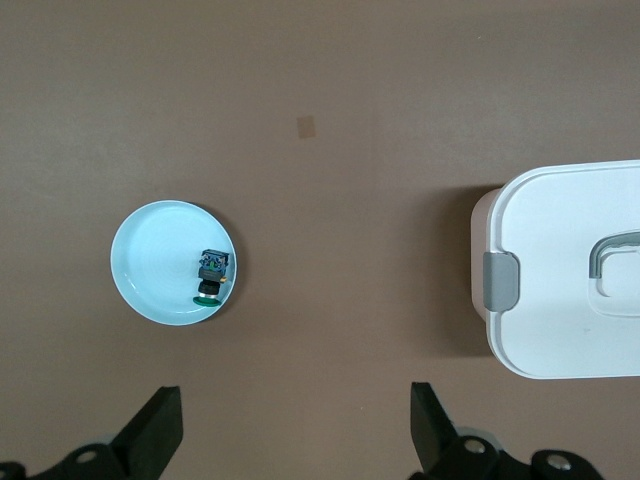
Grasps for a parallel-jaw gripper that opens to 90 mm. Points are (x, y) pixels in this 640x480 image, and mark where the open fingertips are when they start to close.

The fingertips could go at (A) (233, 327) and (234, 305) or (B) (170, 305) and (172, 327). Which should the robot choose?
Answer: B

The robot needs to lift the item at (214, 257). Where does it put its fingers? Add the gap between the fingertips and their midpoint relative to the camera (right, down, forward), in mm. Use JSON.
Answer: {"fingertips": [[190, 290], [207, 323]], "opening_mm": 56, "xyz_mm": [-186, 94, 581]}

